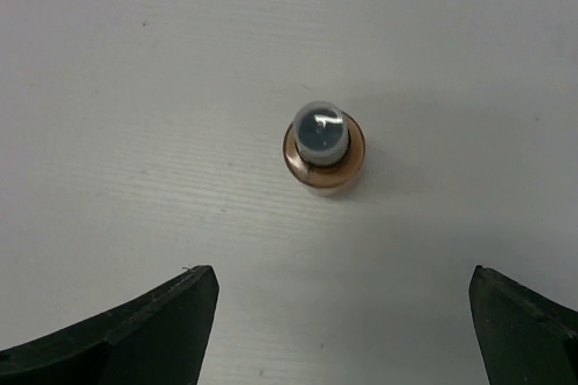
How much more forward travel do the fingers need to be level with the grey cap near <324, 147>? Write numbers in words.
Four centimetres
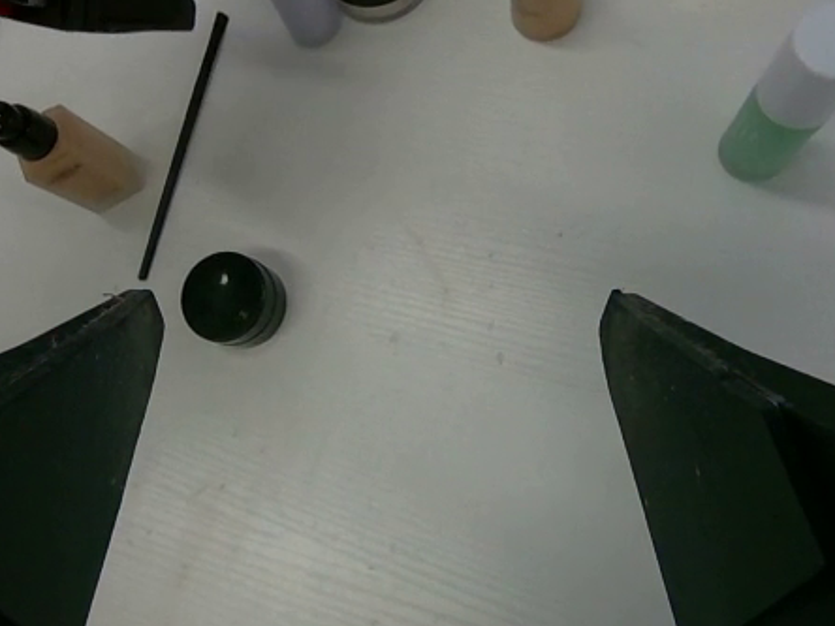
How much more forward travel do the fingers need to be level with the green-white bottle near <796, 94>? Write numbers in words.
Twelve centimetres
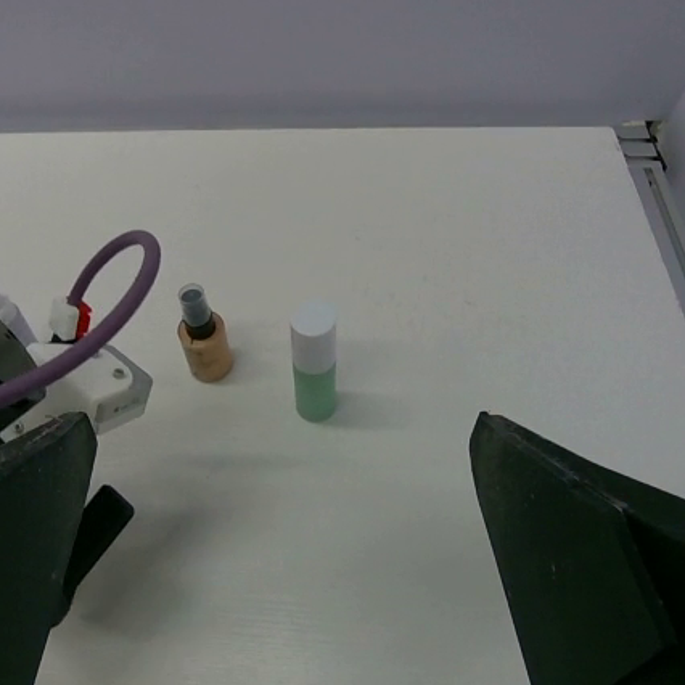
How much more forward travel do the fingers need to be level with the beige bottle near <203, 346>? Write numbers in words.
Twenty-three centimetres
